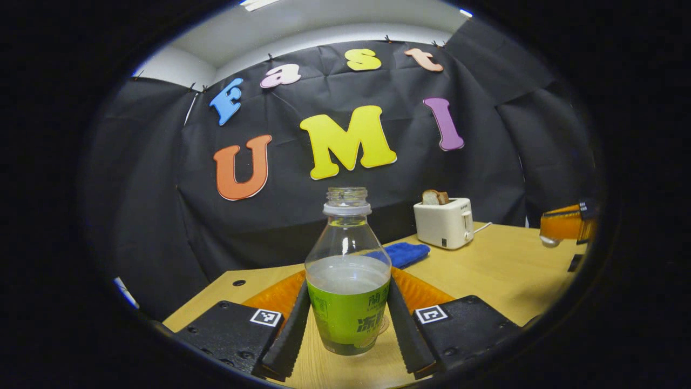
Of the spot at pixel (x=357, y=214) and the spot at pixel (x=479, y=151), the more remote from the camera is the spot at pixel (x=479, y=151).
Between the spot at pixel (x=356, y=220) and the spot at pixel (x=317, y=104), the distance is 704 millimeters.
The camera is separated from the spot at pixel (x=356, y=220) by 102 millimeters.
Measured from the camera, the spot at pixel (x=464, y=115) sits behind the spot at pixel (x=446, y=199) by 79 millimeters.
